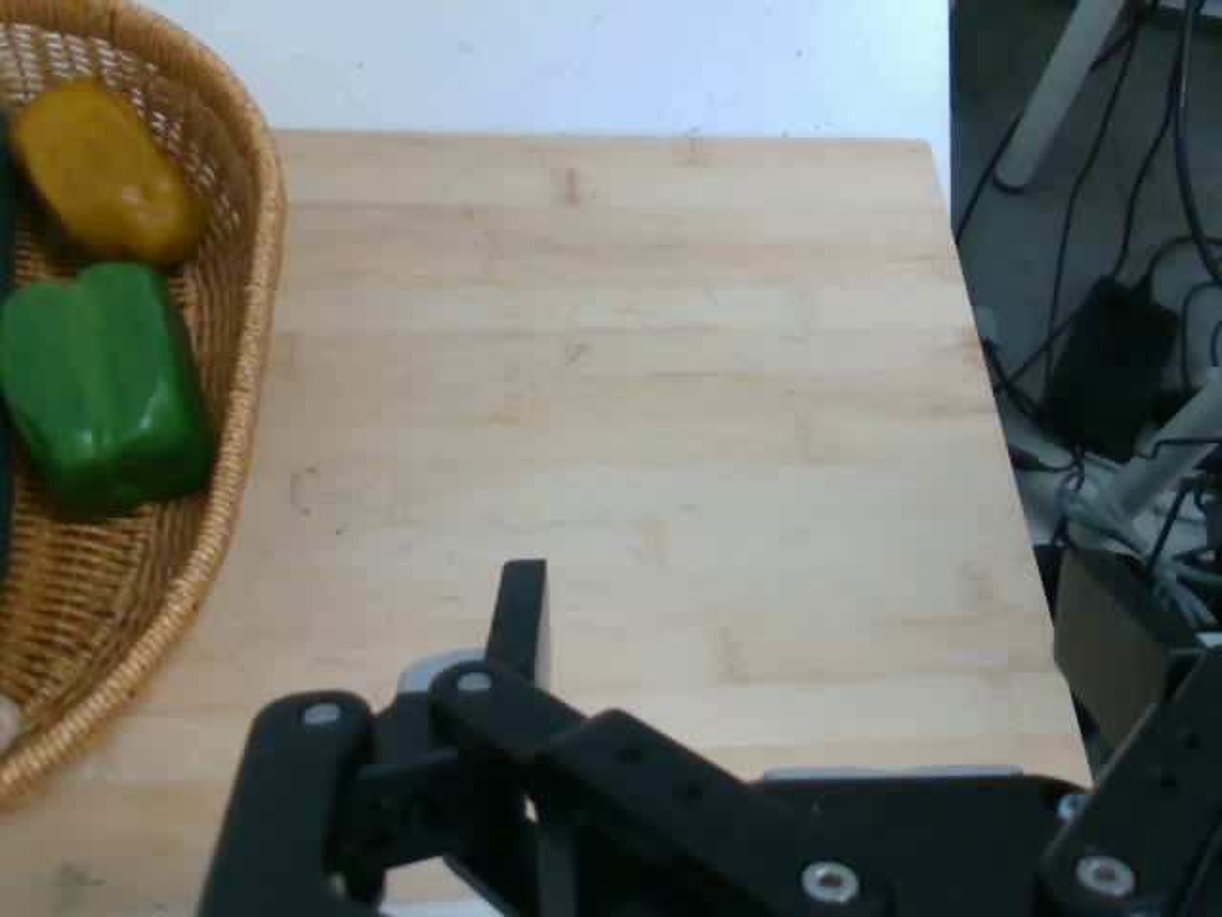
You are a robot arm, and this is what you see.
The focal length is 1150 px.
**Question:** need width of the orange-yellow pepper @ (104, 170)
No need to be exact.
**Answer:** 5 cm

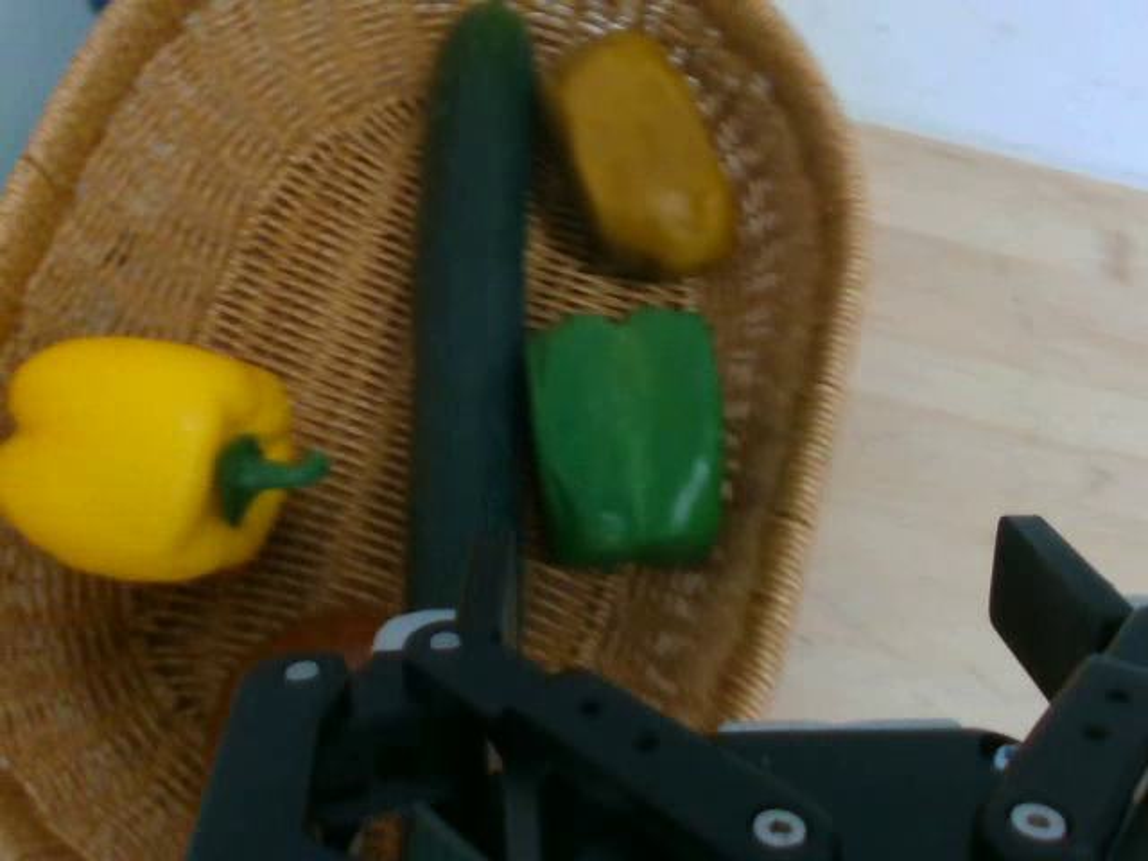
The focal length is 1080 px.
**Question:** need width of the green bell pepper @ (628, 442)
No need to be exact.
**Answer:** 6 cm

